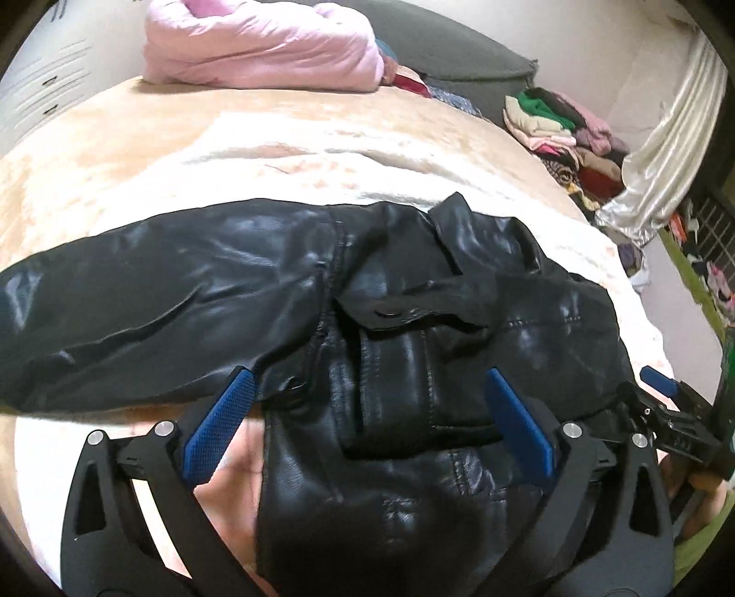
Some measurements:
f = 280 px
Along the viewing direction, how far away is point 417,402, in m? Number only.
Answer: 0.145
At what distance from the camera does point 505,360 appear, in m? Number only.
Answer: 0.199
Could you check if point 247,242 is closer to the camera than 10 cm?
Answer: Nope
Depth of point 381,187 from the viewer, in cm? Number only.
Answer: 34.6
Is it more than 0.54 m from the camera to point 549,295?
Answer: Nope
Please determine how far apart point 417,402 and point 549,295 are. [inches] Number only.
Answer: 8.7
